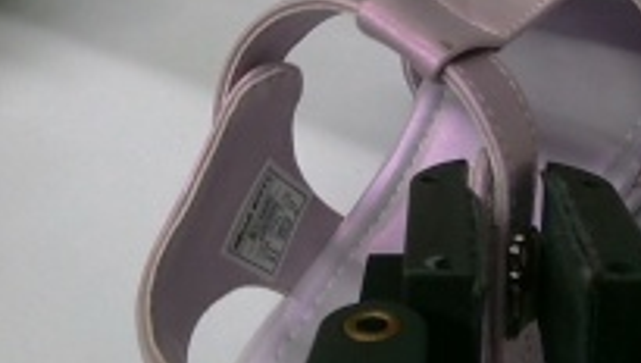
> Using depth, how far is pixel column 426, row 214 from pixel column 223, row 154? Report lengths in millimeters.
approx 61 millimeters
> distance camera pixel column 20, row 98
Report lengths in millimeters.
It's 303 millimeters away.
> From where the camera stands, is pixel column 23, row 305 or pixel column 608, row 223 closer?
I'd say pixel column 608, row 223.
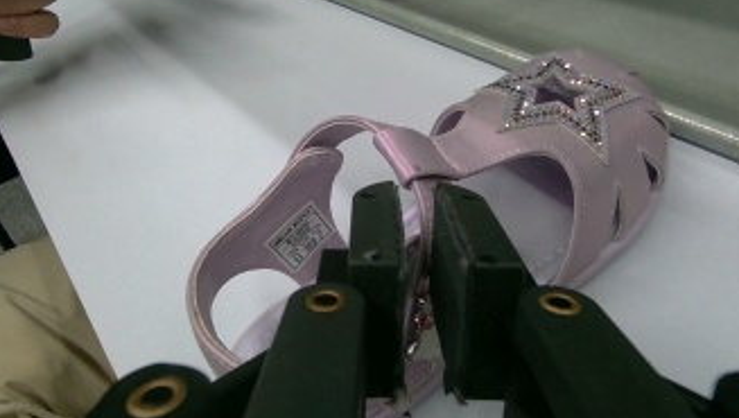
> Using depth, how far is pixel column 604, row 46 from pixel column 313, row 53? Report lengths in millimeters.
approx 156 millimeters
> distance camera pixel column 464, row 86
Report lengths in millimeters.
It's 235 millimeters away.
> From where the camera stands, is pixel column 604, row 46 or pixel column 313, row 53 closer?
I'd say pixel column 604, row 46.
